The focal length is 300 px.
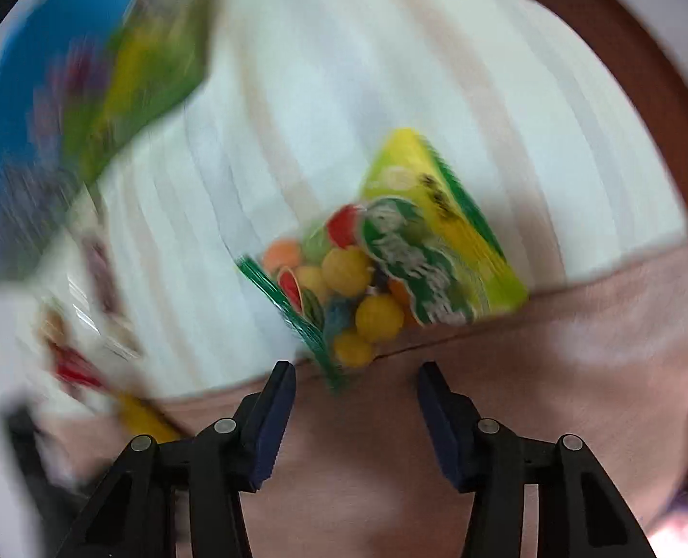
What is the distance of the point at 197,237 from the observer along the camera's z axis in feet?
0.380

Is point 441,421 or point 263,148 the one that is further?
point 263,148

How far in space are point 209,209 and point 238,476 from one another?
3.90 inches

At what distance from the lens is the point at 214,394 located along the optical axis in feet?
0.437

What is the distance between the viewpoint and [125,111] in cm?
10.8

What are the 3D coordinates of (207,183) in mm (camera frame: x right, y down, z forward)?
(-57, -40, 111)

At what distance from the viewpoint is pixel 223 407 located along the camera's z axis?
5.25 inches

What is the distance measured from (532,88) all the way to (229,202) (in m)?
0.120

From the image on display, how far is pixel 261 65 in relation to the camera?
0.096m

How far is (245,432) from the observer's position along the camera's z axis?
0.075 metres

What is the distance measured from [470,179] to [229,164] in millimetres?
90

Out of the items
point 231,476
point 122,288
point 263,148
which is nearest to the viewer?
point 231,476

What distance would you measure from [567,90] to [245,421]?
0.502 ft

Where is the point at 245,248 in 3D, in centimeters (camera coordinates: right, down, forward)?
(-3.8, -1.2, 11.3)

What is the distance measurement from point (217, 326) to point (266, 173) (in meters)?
0.069

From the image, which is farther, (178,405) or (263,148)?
(178,405)

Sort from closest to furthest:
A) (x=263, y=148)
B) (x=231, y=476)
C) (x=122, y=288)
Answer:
1. (x=231, y=476)
2. (x=263, y=148)
3. (x=122, y=288)

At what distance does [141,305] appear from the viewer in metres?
0.132

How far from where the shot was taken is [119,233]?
0.431 feet

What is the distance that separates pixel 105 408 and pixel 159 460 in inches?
7.32

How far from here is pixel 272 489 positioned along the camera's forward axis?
0.134 meters

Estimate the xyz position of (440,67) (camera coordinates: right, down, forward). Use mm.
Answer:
(32, -72, 78)

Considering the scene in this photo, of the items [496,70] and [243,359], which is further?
[243,359]
